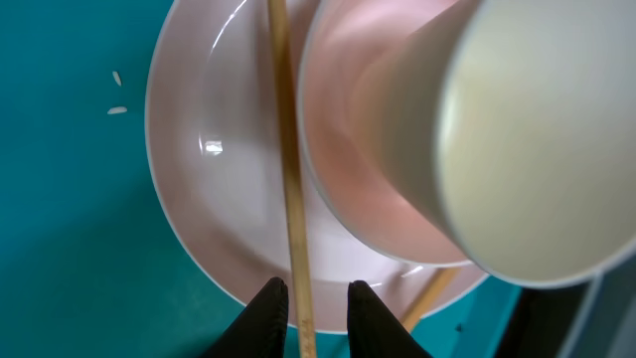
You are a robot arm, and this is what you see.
Along the camera's viewing axis, the spot at pixel [543, 308] is 19.7 cm out.
Along the camera's viewing axis, the spot at pixel [610, 163] is 7.9 cm out.
Along the camera's viewing axis, the spot at pixel [556, 75] is 7.0 cm out.
Along the camera's viewing axis, the spot at pixel [131, 241] is 14.4 cm out.
Along the camera's viewing axis, the spot at pixel [191, 282] is 15.4 cm out.
Along the camera's viewing axis, the spot at pixel [447, 192] is 6.7 cm out.
The depth of the spot at pixel [14, 224] is 13.3 cm.
